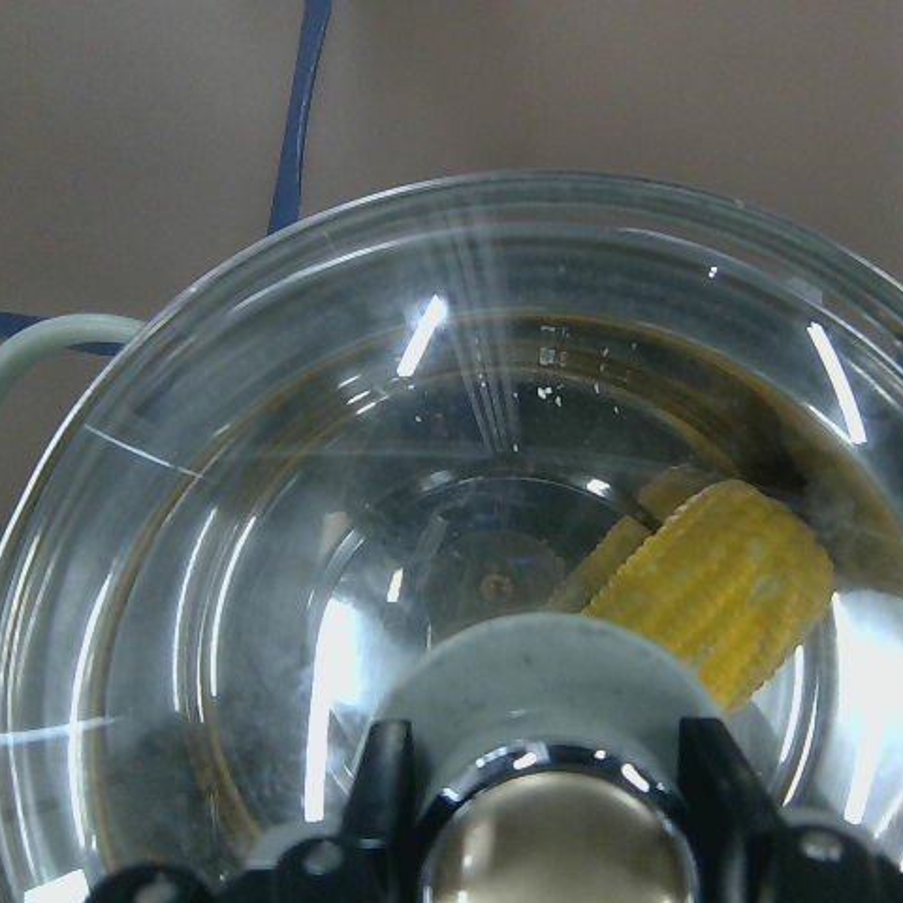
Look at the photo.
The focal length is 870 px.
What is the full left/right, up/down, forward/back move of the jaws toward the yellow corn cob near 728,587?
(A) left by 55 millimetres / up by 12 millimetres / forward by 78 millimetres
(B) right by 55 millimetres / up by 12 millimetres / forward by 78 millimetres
(B) right by 55 millimetres / up by 12 millimetres / forward by 78 millimetres
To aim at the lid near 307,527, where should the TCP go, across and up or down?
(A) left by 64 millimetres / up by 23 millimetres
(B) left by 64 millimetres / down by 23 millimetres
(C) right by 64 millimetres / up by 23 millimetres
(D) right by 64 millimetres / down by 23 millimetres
(A) left by 64 millimetres / up by 23 millimetres
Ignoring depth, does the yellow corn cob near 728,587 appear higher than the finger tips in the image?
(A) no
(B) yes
(B) yes
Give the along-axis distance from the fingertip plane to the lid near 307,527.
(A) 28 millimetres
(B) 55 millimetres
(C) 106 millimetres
(C) 106 millimetres
